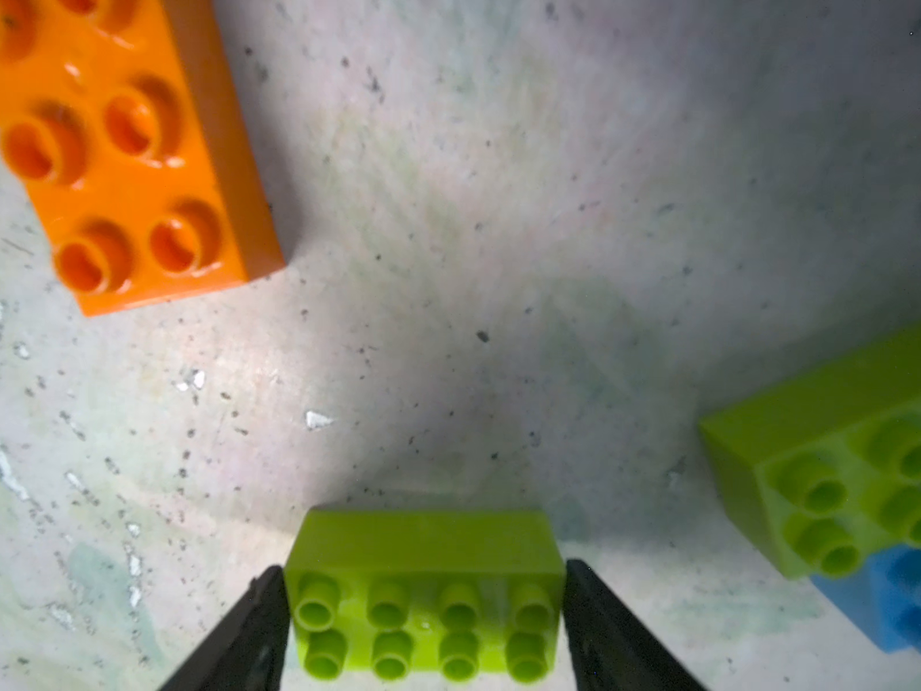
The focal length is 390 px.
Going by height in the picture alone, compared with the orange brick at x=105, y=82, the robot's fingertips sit lower.
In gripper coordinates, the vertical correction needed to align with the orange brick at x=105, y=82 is 3.8 in up.
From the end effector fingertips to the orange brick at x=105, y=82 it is 4.2 in.
